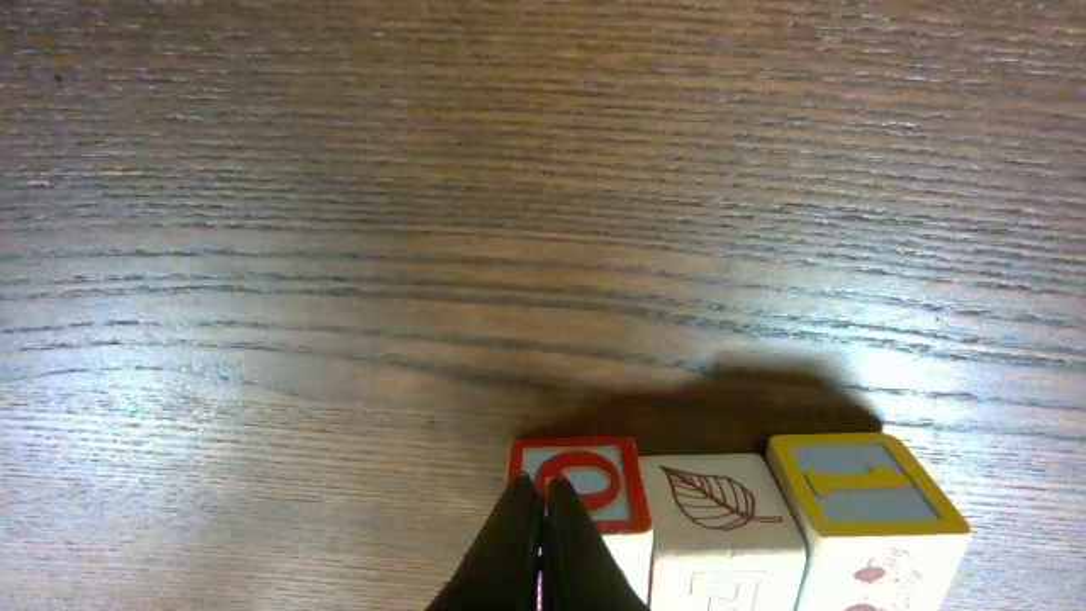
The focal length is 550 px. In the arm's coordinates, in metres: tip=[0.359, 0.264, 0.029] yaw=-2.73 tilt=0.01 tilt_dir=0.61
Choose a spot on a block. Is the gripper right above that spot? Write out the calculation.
Block: pixel (884, 526)
Going straight down, the gripper lands at: (540, 389)
Offset right in the picture ≈ 0.069 m
Offset up in the picture ≈ -0.015 m
Picture right, in the arm's axes = (cos(yaw), sin(yaw)) = (cos(-2.73), sin(-2.73)) = (-0.916, -0.400)
Picture up, in the arm's axes = (-sin(yaw), cos(yaw)) = (0.400, -0.916)
Move = offset right × picture right + offset up × picture up = 0.069 × (-0.916, -0.400) + (-0.015) × (0.400, -0.916) = (-0.069, -0.014) m
New position = tip + move = (0.359, 0.264) + (-0.069, -0.014) = (0.290, 0.250) m
Distance to move = √((-0.069)² + (-0.014)²) = 0.070 m
Lined up (within 0.02 m)? 0.070 ≥ 0.02, so no
